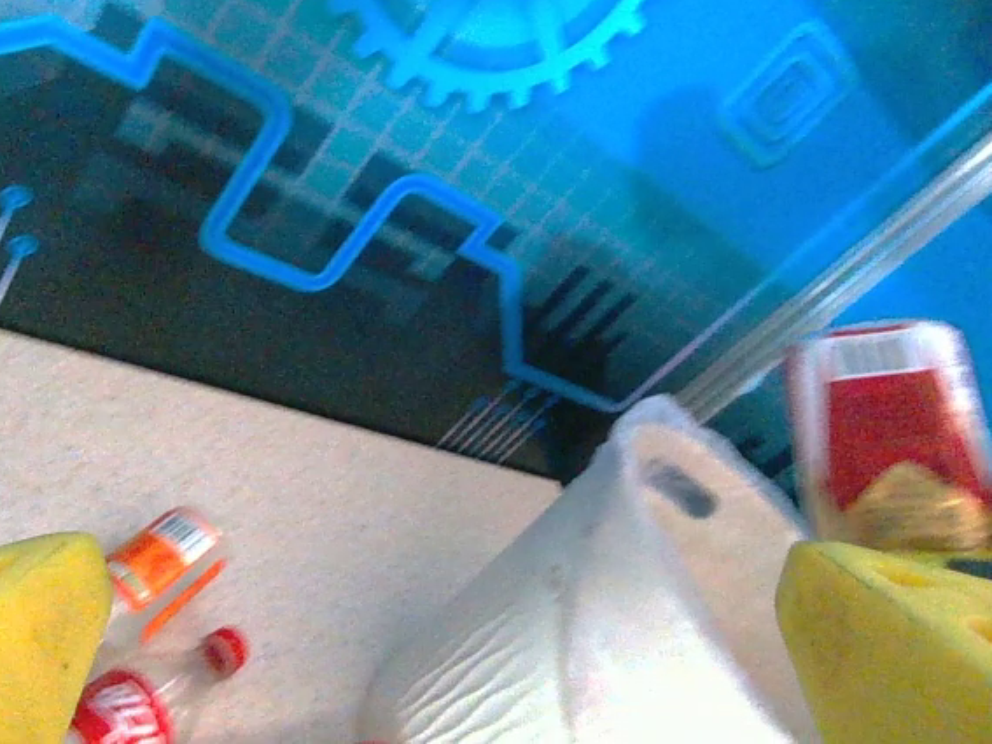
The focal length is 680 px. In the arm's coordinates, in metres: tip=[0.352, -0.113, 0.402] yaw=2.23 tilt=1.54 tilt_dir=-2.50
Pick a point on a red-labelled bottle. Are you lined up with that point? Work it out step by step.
Red-labelled bottle: at (146, 701)
Where the gripper would land if lowered vertically: below the picture
Gap right in the picture ~ 0.049 m
Gap up in the picture ~ 0.156 m
Picture right, in the arm's axes = (cos(yaw), sin(yaw)) = (cos(2.23), sin(2.23)) = (-0.612, 0.790)
Picture up, in the arm's axes = (-sin(yaw), cos(yaw)) = (-0.790, -0.612)
Move = gap right * picture right + gap up * picture up = 0.049 * (-0.612, 0.790) + 0.156 * (-0.790, -0.612) = (-0.153, -0.057) m
New position = tip + move = (0.352, -0.113) + (-0.153, -0.057) = (0.199, -0.170) m
Length of the move = sqrt((-0.153)**2 + (-0.057)**2) = 0.163 m
Lined up (within 0.02 m)? 0.163 >= 0.02, so no
